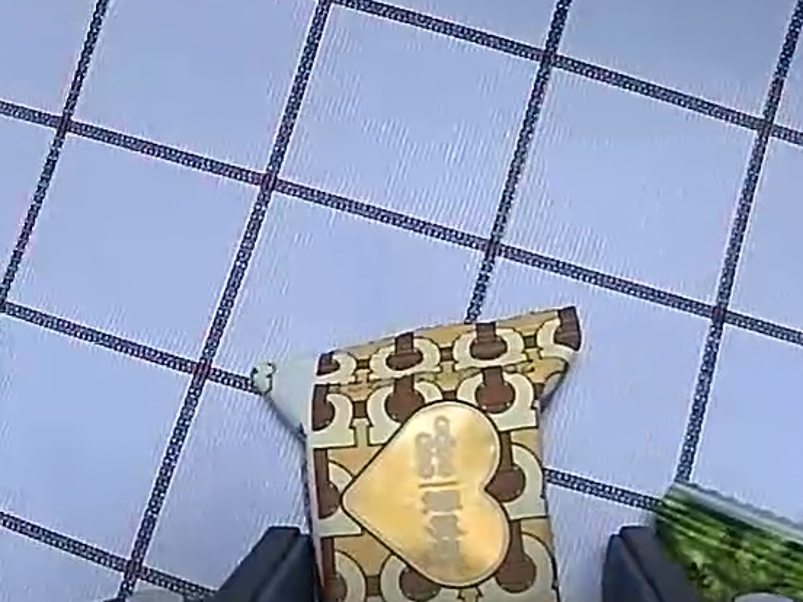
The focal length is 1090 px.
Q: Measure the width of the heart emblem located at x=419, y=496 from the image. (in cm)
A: 2.3 centimeters
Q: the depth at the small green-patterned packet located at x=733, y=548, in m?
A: 0.156 meters
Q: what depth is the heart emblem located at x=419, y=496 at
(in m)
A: 0.154 meters
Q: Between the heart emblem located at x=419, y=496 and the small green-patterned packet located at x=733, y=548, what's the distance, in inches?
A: 1.9 inches
